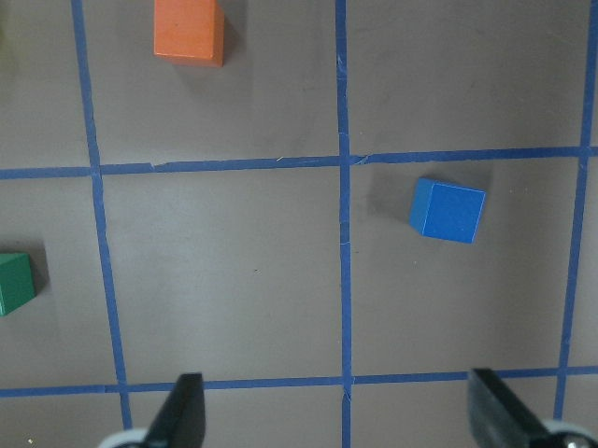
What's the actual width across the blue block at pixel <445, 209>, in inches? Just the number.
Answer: 2.6
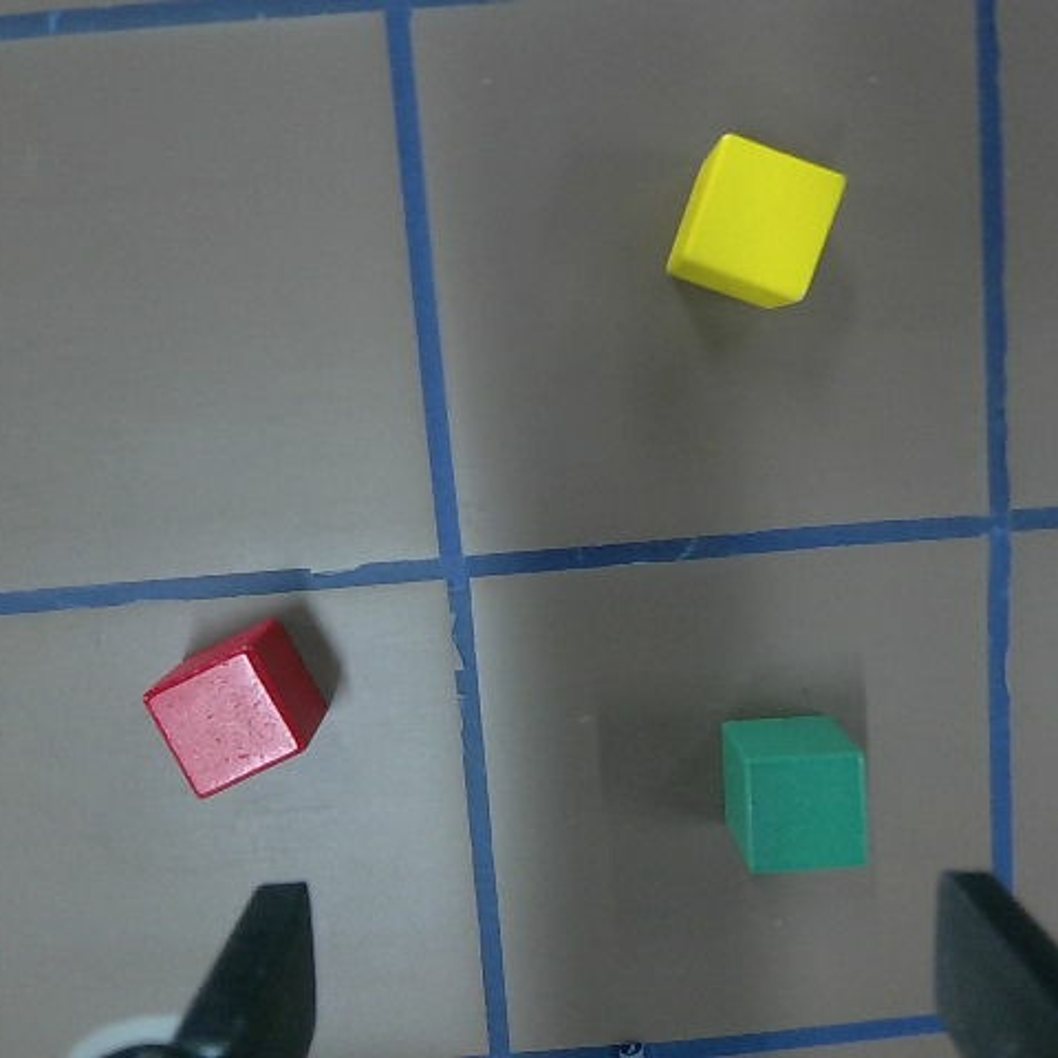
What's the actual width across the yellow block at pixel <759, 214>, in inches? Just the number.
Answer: 1.9
